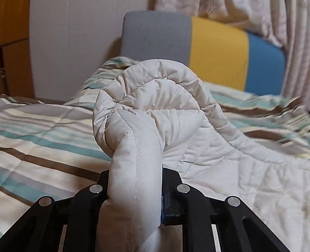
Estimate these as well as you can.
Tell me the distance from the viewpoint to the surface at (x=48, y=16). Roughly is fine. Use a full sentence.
The surface at (x=48, y=16) sits 96 centimeters from the camera.
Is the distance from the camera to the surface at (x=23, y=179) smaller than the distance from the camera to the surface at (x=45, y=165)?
Yes.
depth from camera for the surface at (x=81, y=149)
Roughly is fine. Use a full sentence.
The camera is separated from the surface at (x=81, y=149) by 30 centimeters.
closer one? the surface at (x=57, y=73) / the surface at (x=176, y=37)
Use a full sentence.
Comparing how far the surface at (x=57, y=73) and the surface at (x=176, y=37) are from the camera, the nearer is the surface at (x=176, y=37).
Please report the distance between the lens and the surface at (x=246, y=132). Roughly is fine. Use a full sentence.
The distance between the lens and the surface at (x=246, y=132) is 46 centimeters.
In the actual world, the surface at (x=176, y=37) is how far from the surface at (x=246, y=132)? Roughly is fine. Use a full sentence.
Going straight from the surface at (x=176, y=37) to the surface at (x=246, y=132) covers 63 centimeters.
